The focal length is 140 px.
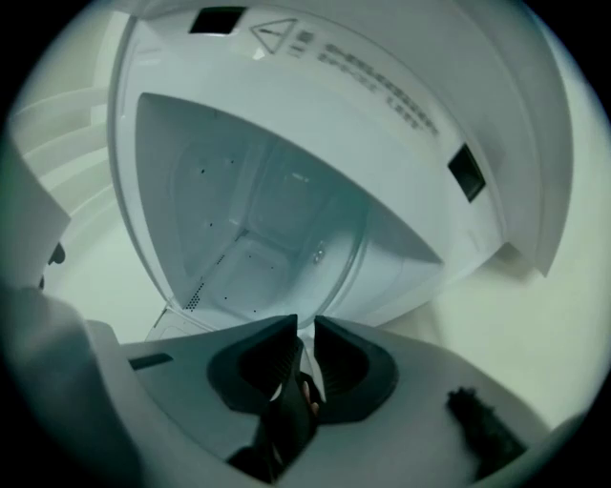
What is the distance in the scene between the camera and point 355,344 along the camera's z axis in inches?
2.47
